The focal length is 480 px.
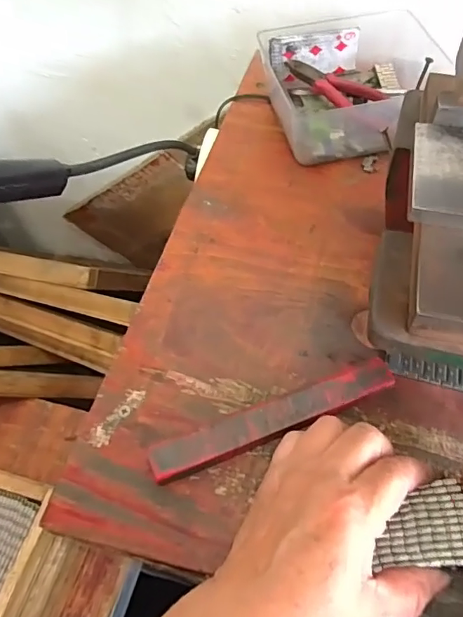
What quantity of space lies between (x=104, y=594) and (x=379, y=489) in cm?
34.5

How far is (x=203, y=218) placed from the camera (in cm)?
39.6

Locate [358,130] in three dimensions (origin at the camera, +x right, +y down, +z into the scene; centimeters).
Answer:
(11.5, -16.1, 41.4)

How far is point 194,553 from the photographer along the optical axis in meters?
0.28

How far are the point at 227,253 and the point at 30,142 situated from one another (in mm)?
583

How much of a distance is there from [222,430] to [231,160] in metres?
0.25

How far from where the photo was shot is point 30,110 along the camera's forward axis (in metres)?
0.76

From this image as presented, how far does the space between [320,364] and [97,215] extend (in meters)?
0.66

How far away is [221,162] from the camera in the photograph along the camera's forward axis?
0.43 metres

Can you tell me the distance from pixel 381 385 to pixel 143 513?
15.6 centimetres

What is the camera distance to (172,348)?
0.34 m

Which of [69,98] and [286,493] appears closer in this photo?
[286,493]

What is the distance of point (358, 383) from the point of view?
0.987ft

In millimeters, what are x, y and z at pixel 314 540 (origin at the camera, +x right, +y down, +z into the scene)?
(37, 99, 219)

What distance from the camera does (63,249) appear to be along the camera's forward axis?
1.08 m

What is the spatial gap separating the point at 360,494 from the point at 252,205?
0.25 meters

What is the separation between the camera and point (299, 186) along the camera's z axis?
408 millimetres

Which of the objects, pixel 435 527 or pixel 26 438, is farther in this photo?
pixel 26 438

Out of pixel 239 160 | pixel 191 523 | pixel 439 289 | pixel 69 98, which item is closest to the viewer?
pixel 439 289

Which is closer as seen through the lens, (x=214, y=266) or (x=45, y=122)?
(x=214, y=266)

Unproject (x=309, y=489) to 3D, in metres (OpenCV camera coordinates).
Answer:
(0.038, 0.084, 0.237)

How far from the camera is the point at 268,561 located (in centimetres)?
22.4

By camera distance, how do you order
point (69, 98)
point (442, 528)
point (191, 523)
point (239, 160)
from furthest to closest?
point (69, 98) → point (239, 160) → point (191, 523) → point (442, 528)
